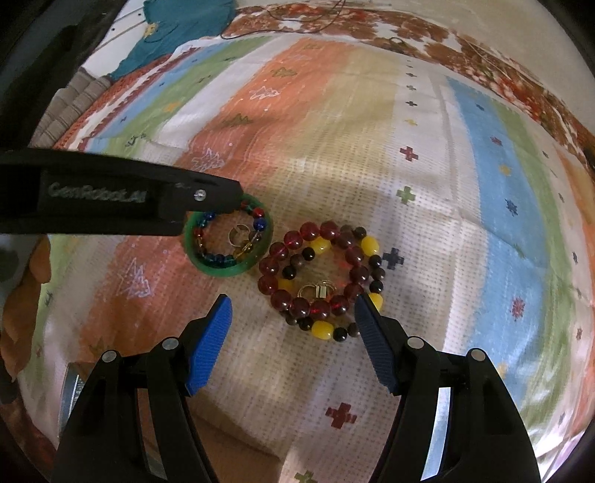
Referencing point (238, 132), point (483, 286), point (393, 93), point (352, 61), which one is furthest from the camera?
point (352, 61)

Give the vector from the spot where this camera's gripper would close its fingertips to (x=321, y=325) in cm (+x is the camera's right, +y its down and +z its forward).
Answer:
(1.5, 1.6, 0.9)

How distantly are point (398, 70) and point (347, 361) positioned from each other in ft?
1.42

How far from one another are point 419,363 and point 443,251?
12.3cm

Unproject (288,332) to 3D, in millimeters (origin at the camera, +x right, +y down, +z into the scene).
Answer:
(-6, 59, 144)

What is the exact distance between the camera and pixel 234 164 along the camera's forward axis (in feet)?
0.67

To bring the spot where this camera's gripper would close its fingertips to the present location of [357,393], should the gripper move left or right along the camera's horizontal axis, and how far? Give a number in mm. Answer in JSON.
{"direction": "right", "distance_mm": 38}

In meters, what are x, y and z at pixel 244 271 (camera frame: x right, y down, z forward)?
(-0.039, 0.021, 0.164)

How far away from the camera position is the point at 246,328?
5.76 inches

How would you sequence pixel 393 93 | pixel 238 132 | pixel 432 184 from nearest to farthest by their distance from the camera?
pixel 432 184 < pixel 238 132 < pixel 393 93

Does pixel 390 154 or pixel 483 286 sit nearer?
pixel 483 286

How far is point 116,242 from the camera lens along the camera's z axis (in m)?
0.17

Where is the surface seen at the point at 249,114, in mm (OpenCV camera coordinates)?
(-56, -153, 237)

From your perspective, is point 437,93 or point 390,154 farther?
point 437,93

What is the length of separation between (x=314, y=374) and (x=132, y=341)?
0.481 ft

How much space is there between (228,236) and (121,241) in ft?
0.38

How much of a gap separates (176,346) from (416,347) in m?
0.09

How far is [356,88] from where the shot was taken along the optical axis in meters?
0.25

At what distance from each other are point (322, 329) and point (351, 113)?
0.23m

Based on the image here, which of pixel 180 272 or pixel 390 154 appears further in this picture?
pixel 390 154

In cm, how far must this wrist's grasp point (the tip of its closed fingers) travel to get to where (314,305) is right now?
1.5

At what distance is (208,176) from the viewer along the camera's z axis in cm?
10.0

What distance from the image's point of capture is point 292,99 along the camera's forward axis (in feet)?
0.80

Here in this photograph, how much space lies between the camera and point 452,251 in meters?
0.15

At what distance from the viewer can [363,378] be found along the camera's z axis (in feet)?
0.41

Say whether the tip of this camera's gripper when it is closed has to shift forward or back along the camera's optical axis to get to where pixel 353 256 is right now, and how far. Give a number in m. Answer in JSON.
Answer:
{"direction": "forward", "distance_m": 0.026}

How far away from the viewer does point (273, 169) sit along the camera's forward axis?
198 millimetres
